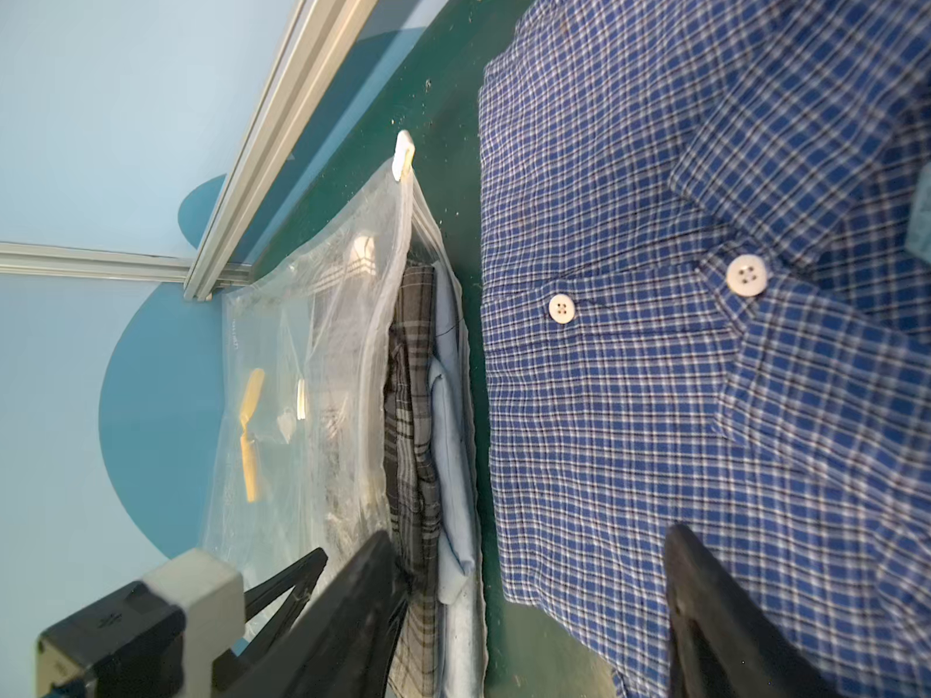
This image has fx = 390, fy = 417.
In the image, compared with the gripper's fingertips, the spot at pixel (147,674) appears lower.
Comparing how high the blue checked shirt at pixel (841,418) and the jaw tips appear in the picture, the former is higher.
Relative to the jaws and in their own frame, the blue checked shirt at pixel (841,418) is 0.10 meters right, 0.02 meters up and 0.03 meters forward.
